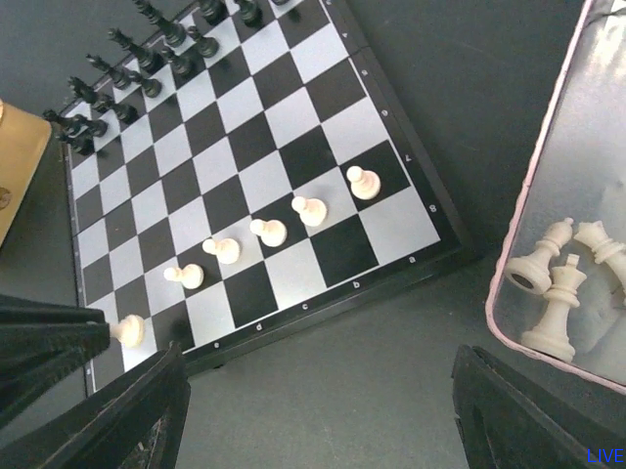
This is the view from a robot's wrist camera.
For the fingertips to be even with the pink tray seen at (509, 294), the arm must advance 0.081 m.
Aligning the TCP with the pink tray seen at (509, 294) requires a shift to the right.
